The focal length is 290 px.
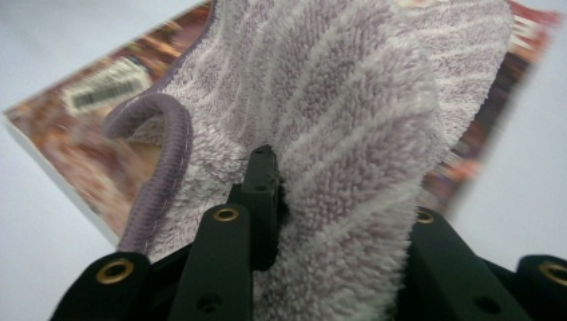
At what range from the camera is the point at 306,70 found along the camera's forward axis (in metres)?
0.083

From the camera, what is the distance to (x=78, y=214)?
11.8 cm

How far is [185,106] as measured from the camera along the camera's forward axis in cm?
12.0

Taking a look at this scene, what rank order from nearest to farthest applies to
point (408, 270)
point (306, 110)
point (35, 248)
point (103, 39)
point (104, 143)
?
point (408, 270), point (306, 110), point (35, 248), point (104, 143), point (103, 39)

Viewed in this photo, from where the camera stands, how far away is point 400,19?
0.218 feet

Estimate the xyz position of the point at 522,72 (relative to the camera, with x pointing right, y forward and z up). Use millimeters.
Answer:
(146, 175, 54)

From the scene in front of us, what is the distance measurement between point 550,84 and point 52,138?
0.272m

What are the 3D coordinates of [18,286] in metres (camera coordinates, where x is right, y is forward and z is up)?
(-0.095, 0.104, -0.045)

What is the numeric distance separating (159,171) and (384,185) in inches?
2.88

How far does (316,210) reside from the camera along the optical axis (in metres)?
0.075

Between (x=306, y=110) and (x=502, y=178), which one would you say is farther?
(x=502, y=178)

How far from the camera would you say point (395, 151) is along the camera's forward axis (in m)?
0.061

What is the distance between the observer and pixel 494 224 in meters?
0.128

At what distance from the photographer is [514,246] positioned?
12.4 cm

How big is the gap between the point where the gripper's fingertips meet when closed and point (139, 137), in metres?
0.071

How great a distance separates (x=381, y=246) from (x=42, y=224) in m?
0.129

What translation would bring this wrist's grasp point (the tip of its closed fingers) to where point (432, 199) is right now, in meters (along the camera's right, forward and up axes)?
(0.058, 0.017, -0.009)

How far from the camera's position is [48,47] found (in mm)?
170

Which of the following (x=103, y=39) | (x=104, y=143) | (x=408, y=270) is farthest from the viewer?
(x=103, y=39)

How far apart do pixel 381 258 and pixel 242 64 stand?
8.7 cm

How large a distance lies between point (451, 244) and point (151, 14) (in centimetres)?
21.2

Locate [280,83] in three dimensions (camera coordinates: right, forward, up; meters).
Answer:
(-0.001, 0.093, 0.025)

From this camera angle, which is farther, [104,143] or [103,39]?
[103,39]

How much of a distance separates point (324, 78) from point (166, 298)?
0.216 feet

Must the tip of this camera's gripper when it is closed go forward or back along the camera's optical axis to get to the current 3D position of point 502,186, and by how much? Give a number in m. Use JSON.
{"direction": "forward", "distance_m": 0.025}

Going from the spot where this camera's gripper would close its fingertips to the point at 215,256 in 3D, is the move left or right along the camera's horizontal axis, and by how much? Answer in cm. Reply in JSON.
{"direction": "left", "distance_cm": 2.3}

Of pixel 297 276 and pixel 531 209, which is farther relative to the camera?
pixel 531 209
